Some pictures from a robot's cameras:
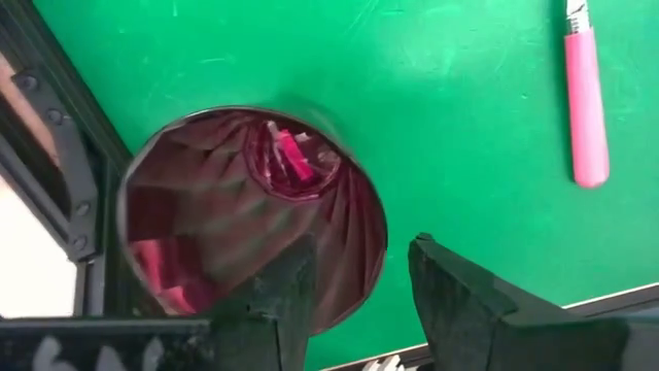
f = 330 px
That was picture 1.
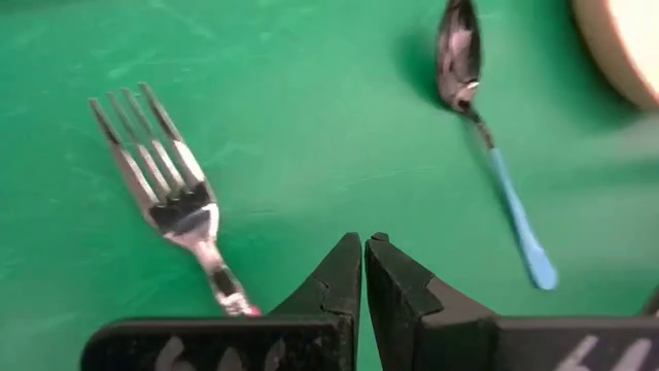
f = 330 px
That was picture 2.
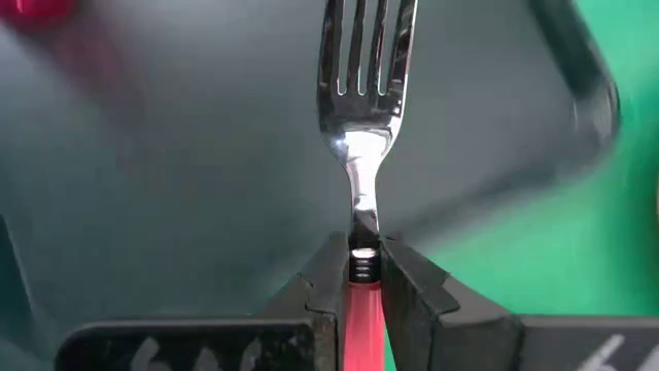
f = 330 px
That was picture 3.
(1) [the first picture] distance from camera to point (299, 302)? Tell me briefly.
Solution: The depth of point (299, 302) is 7.5 cm.
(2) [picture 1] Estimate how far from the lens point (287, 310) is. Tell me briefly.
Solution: The camera is separated from point (287, 310) by 6.4 cm.
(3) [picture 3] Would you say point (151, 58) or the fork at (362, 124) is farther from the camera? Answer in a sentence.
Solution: Comparing how far point (151, 58) and the fork at (362, 124) are from the camera, the farther is point (151, 58).
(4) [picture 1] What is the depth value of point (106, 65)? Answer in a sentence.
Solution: The estimated depth of point (106, 65) from the camera is 21.2 cm.
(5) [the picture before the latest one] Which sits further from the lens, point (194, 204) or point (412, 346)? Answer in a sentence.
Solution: Seen from the camera, of point (412, 346) and point (194, 204) the further one is point (194, 204).
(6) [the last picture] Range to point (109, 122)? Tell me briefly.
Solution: Point (109, 122) is at a depth of 22.6 cm.
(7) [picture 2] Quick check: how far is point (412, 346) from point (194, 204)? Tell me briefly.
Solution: distance from point (412, 346) to point (194, 204) is roughly 10.3 cm
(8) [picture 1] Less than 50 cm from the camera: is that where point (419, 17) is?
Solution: yes
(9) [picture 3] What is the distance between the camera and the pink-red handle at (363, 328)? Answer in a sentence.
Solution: The camera is separated from the pink-red handle at (363, 328) by 10.0 cm.
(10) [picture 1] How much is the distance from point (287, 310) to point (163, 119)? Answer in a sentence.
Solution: The actual distance between point (287, 310) and point (163, 119) is close to 21.1 cm.
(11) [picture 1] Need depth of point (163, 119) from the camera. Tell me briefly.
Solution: The scene depth at point (163, 119) is 23.0 cm.
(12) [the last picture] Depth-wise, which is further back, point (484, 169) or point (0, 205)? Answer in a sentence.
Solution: As for point (484, 169) and point (0, 205), the farther away is point (484, 169).
